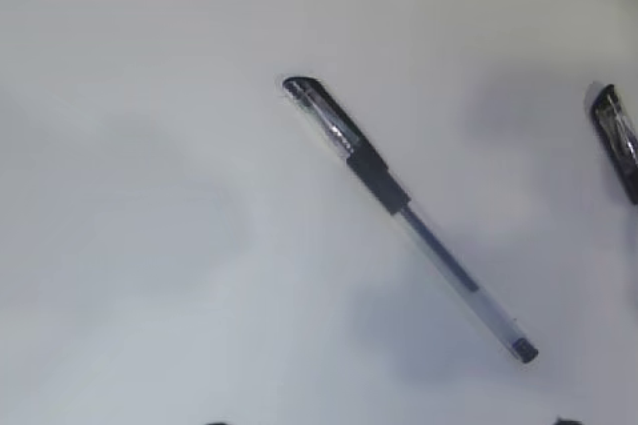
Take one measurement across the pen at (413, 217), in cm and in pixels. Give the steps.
Physical size: about 14.9 cm
Edges: (295, 77), (532, 358)
Size in pixels = sqrt((532 - 295)^2 + (358 - 77)^2) = 368 px
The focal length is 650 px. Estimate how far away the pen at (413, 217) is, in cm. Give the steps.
Distance from the camera = focal length * physical size / size in pixels = 650 * 14.9 / 368 = 26.3 cm
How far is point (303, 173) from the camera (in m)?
0.26
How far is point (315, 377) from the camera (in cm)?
26.1
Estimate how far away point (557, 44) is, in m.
0.29
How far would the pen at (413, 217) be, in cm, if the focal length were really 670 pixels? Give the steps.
Distance from the camera = focal length * physical size / size in pixels = 670 * 14.9 / 368 = 27.1 cm
